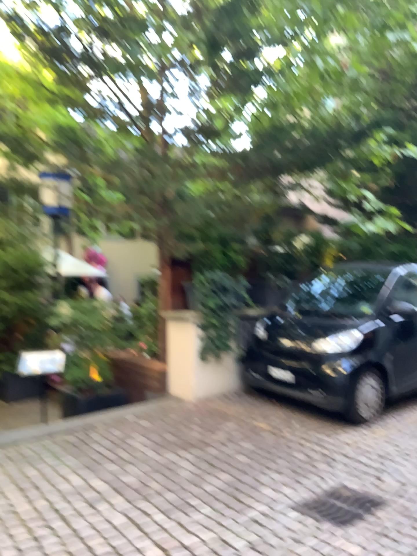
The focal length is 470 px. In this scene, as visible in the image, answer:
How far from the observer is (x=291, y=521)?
106 inches

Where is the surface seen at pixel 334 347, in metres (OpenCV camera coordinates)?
(1.18, 0.71, 4.37)

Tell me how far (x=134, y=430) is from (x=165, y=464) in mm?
632

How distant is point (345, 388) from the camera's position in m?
4.22

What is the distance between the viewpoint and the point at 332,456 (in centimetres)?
363

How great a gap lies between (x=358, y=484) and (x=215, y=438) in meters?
1.21

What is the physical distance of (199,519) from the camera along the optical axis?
2715mm

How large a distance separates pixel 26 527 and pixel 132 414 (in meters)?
1.75

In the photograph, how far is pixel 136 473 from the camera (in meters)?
3.31

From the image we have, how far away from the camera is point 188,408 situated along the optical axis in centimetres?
447

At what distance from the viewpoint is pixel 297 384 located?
4492mm

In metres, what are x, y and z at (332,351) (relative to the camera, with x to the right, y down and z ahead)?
(1.16, 0.75, 4.36)

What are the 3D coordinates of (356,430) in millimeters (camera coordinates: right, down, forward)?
(1302, 1386, 4102)

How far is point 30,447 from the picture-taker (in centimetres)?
376

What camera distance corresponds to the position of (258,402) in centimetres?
475
